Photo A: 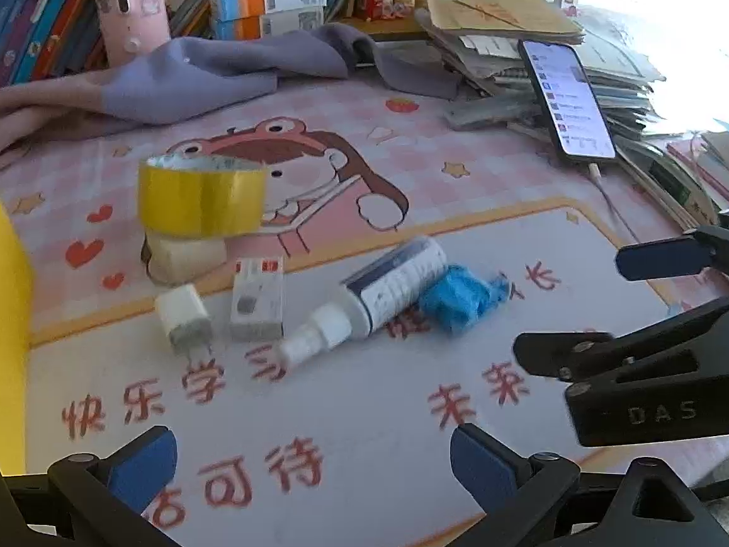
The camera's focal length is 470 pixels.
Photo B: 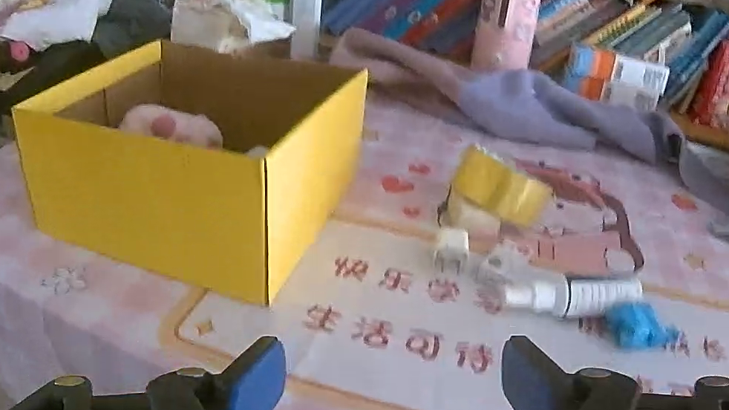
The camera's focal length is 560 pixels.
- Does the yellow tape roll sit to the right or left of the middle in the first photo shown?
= left
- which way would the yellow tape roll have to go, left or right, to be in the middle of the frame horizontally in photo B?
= left
